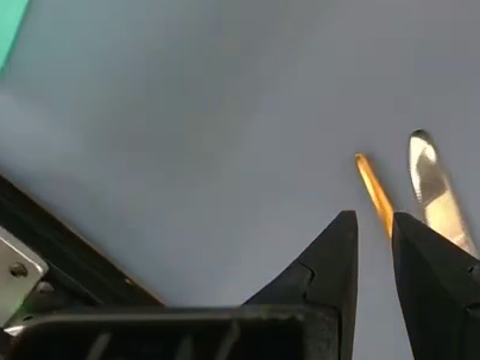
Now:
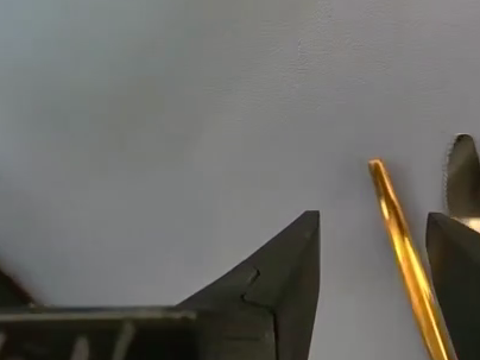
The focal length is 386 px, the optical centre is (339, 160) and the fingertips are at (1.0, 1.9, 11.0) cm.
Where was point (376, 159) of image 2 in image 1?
[359, 153]
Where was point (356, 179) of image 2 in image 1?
[347, 171]
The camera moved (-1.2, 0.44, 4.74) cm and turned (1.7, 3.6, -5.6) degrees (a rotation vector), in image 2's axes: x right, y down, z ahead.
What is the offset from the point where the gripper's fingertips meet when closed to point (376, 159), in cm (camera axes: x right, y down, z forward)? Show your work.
In image 1: (359, 153)
Lens distortion: small
With the camera's turn undone = (359, 153) rotated by (-1.7, -3.6, 5.6) degrees = (335, 165)
Shift in x = 335 - 376 = -41 px
Pixels from centre = 335 - 339 = -4 px
Depth = (focal length * move right - pixels from centre * move ahead) / shift = (386 * (-1.2) - (-4) * 4.74) / (-41) = (-463.2 - (-18.96)) / (-41) = -444.24 / (-41) = 10.8 cm
Right of the camera = (x - centre x) * depth / focal length = (376 - 339) * 10.8 / 386 = 1.0 cm
Down from the camera = (y - centre y) * depth / focal length = (159 - 160) * 10.8 / 386 = 0.0 cm
Offset = (right, down, depth) - fingertips = (1.0, 0.0, 10.8) - (1.0, 1.9, 11.0) = (0.0, -1.9, -0.2) cm
Between the fingers? no
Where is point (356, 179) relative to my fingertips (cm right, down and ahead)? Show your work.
In image 1: (347, 171)
Lens distortion: small
With the camera's turn undone = (347, 171) rotated by (-1.7, -3.6, 5.6) degrees = (321, 182)
Shift in x = 321 - 356 = -35 px
Pixels from centre = 321 - 339 = -18 px
Depth = (focal length * move right - pixels from centre * move ahead) / shift = (386 * (-1.2) - (-18) * 4.74) / (-35) = (-463.2 - (-85.32)) / (-35) = -377.88 / (-35) = 10.8 cm
Right of the camera = (x - centre x) * depth / focal length = (356 - 339) * 10.8 / 386 = 0.5 cm
Down from the camera = (y - centre y) * depth / focal length = (179 - 160) * 10.8 / 386 = 0.5 cm
Offset = (right, down, depth) - fingertips = (0.5, 0.5, 10.8) - (1.0, 1.9, 11.0) = (-0.5, -1.4, -0.2) cm
Between the fingers? maybe
